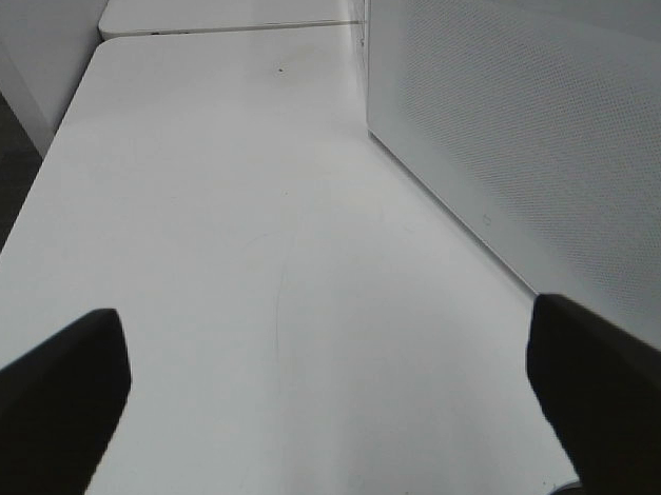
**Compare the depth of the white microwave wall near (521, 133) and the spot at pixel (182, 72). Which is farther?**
the spot at pixel (182, 72)

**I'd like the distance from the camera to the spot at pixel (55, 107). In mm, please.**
609 mm

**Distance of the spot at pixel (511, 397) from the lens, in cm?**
36.0 cm

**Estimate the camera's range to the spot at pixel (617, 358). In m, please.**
0.091 m

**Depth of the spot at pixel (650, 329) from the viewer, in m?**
0.311 m

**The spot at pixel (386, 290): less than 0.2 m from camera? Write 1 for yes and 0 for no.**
0

